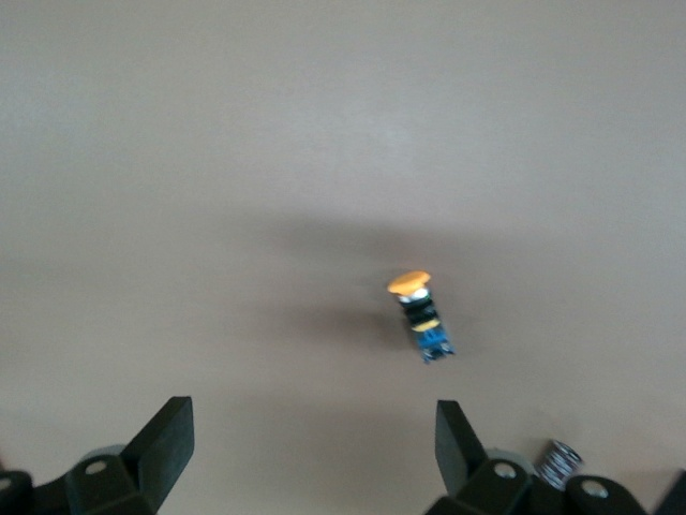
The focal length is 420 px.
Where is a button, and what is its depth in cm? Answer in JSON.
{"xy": [421, 314], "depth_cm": 37.6}
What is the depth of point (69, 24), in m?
0.38
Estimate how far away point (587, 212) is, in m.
0.38
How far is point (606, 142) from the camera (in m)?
0.36
